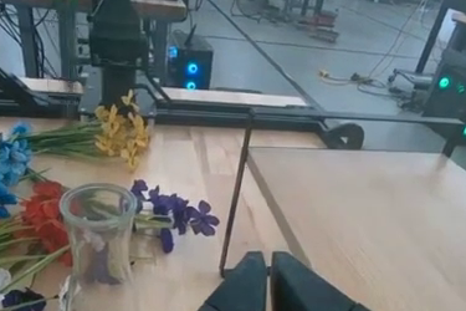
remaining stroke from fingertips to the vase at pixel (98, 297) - 0.15 meters
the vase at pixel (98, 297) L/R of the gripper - left
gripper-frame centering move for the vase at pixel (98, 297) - 0.10 meters left and 0.10 meters down
